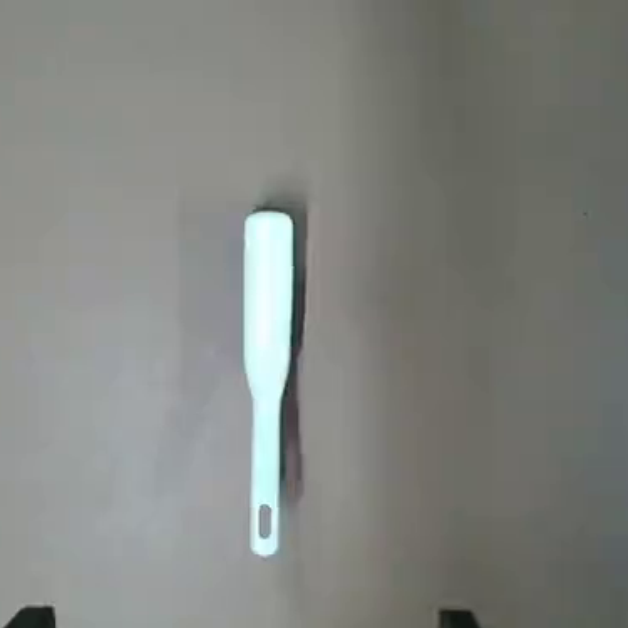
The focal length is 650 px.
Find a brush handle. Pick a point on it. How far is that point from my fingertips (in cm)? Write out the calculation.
Where the fingertips would meet: pixel (251, 620), depth ≈ 15.6 cm
Brush handle: pixel (267, 466), depth ≈ 54.2 cm
Forward = object depth − fingertip depth = 54.2 − 15.6 = 38.6 cm
Right of the fingertips ≈ -0.7 cm
Down from the fingertips ≈ -0.3 cm
Distance = √(forward² + right² + down²) = √(38.6² + (-0.7)² + (-0.3)²) = 38.6 cm
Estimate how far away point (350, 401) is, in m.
0.591
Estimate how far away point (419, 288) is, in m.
0.570
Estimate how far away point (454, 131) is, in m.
0.543
